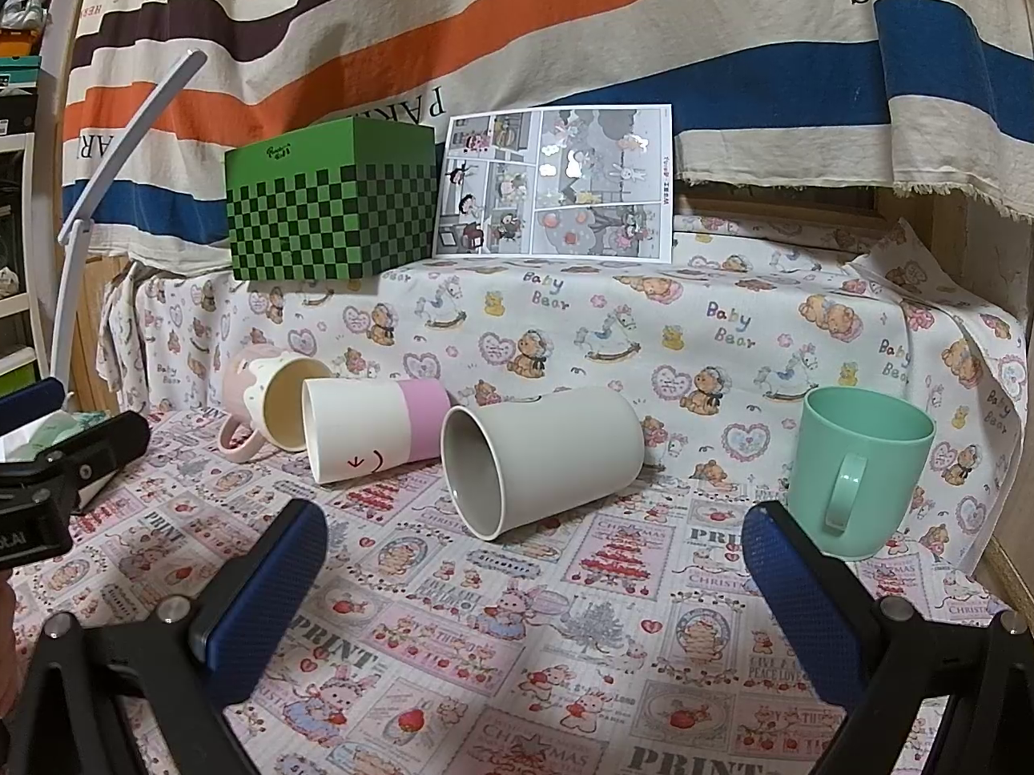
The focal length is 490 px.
Input: Would you mind estimating how wide the white cup at (x=515, y=462) is?
[1] 0.069 meters [2] 0.032 meters [3] 0.015 meters [4] 0.007 meters
Output: [1] 0.069 meters
Input: Could you estimate how far the white cup at (x=515, y=462) is from the camera?
[1] 0.994 meters [2] 1.933 meters [3] 0.263 meters [4] 0.511 meters
Output: [3] 0.263 meters
Input: Quick one: depth of the green mug at (x=862, y=443)?
[1] 0.099 meters [2] 0.215 meters
Output: [2] 0.215 meters
Input: Looking at this photo, what's the depth of the cream-and-pink cup at (x=261, y=386)?
[1] 0.354 meters [2] 0.231 meters
Output: [1] 0.354 meters
Input: What's the biggest dimension of the white cup at (x=515, y=462)?
[1] 0.132 meters [2] 0.260 meters
Output: [1] 0.132 meters
